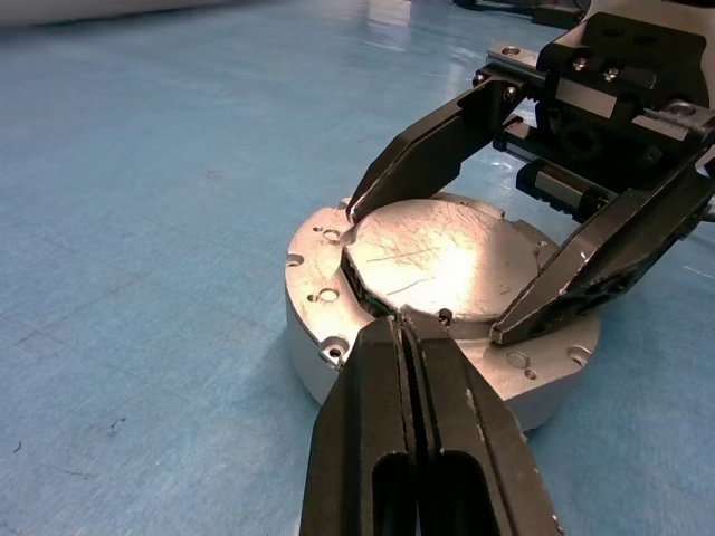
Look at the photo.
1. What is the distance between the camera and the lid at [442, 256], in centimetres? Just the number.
12.9
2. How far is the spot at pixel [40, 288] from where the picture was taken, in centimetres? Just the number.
16.2
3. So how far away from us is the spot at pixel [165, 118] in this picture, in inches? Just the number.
11.6
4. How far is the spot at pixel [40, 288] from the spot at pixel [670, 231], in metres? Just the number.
0.206
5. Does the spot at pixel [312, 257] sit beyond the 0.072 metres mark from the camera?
Yes.
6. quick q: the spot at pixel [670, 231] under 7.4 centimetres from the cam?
No.
